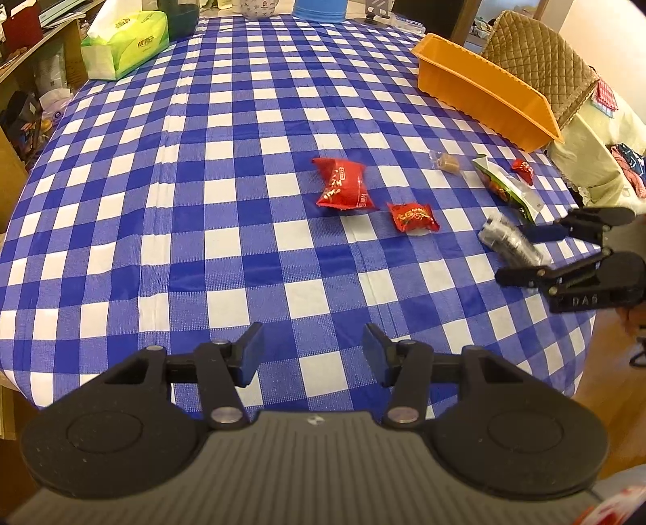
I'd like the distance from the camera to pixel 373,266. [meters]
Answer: Pixel 373,266 sits about 0.235 meters away.
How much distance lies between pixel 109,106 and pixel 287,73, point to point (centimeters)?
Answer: Somewhere around 26.2 centimeters.
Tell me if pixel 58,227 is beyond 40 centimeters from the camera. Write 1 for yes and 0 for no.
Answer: 0
